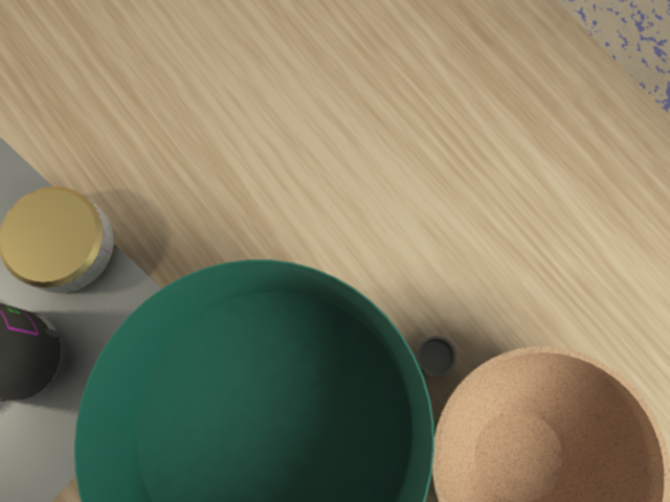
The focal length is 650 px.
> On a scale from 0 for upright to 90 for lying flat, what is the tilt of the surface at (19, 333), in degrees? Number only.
0
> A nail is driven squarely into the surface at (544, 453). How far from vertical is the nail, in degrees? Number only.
0
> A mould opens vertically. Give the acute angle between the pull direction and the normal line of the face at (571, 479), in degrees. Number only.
42
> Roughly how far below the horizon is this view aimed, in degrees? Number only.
77
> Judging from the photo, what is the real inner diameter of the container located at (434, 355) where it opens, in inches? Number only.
1
